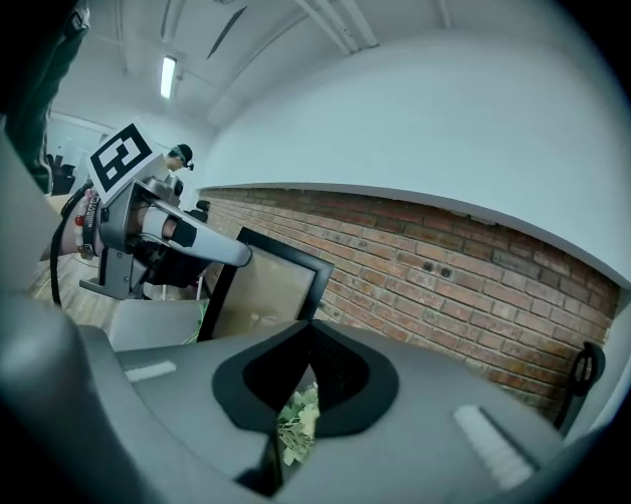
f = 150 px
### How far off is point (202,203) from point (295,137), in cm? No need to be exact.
232

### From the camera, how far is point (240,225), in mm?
1390

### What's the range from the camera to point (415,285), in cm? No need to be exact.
53

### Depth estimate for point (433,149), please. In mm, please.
409

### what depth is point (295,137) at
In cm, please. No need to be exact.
87

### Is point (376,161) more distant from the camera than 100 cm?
No.

